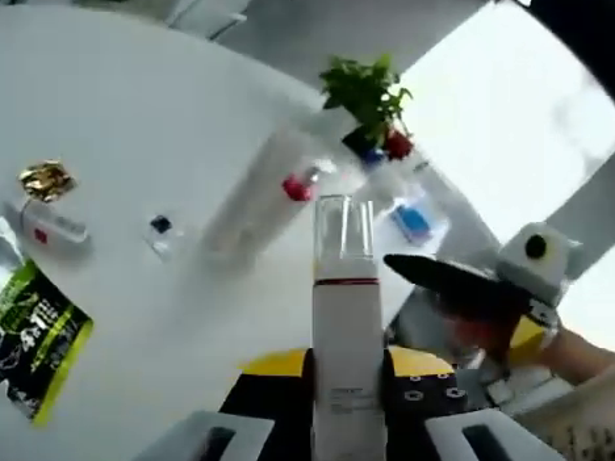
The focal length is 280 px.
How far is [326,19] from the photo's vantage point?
2.28 metres

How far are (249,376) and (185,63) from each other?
2.750 ft

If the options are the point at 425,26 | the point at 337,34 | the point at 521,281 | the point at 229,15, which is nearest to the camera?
the point at 521,281

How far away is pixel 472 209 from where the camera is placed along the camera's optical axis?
78.33 inches

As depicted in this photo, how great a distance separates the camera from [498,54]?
163.8cm

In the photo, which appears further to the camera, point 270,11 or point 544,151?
point 270,11

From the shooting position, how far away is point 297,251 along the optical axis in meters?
0.46

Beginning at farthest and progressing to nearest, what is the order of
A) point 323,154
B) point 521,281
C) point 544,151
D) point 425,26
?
point 425,26, point 544,151, point 323,154, point 521,281

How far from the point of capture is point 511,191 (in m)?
1.82

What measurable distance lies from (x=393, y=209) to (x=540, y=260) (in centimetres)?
76.8

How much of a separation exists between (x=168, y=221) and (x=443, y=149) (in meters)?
2.29

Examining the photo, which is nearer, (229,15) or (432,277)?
(432,277)

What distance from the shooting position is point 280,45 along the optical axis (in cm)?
256.5

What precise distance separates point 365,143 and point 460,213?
1411mm

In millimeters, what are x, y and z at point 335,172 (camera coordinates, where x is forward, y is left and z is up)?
(821, -83, 173)

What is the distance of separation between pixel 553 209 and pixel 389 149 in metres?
1.64

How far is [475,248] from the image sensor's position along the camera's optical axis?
6.647 feet

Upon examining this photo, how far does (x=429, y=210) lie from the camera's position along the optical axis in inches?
36.38

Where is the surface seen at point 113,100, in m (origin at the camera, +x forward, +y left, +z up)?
(0.366, 0.352, 0.226)

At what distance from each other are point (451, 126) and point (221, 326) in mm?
2368

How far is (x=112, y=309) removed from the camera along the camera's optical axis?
210 millimetres

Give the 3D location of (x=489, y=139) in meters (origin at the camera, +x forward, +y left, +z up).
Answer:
(1.859, -1.483, 0.760)

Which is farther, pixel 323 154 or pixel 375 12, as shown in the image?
pixel 375 12
